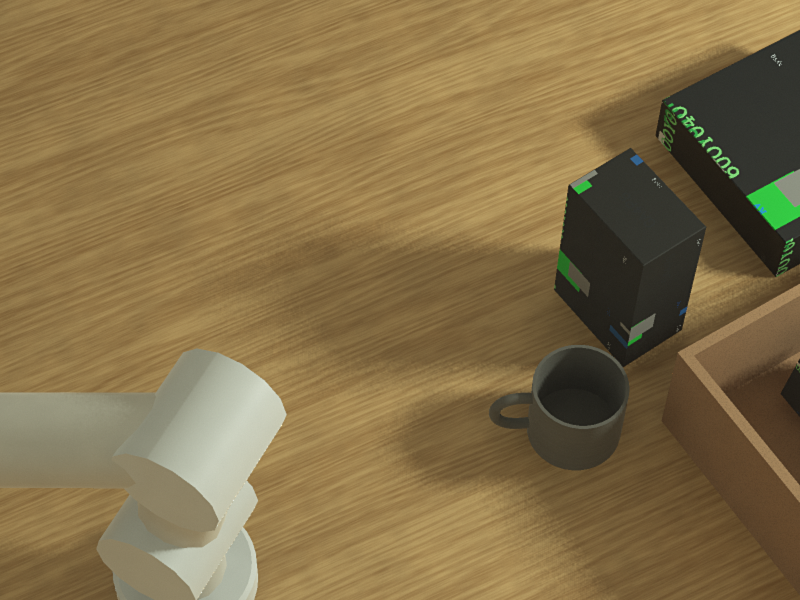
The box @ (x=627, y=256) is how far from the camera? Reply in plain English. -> The z-distance from the camera to the box @ (x=627, y=256) is 1.84 m.
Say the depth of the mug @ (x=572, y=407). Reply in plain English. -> The photo places the mug @ (x=572, y=407) at a depth of 1.94 m.
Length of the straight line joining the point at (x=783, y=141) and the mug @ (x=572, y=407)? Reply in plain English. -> The estimated distance from the mug @ (x=572, y=407) to the point at (x=783, y=141) is 0.34 m.
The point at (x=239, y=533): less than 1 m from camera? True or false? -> false
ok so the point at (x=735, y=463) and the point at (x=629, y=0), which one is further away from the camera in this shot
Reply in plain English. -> Between the point at (x=735, y=463) and the point at (x=629, y=0), the one lying at greater depth is the point at (x=629, y=0).
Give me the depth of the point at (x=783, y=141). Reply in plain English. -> In this image, the depth of the point at (x=783, y=141) is roughly 2.03 m.
